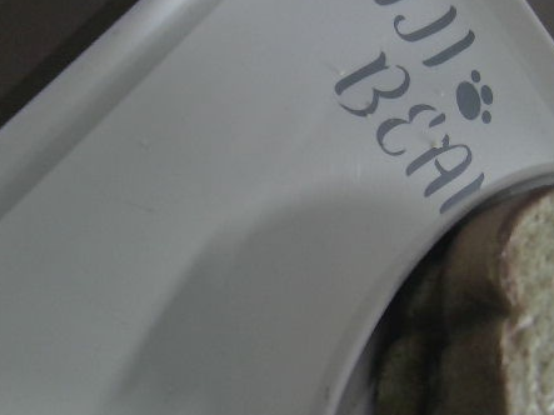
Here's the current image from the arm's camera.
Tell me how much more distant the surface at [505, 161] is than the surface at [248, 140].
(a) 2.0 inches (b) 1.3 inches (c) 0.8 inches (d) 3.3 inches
a
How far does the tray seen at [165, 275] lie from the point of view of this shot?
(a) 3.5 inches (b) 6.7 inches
b
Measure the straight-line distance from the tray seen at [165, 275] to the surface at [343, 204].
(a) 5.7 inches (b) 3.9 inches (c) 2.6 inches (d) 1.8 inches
c
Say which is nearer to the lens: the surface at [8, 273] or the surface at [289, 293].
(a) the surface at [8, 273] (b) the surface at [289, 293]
a
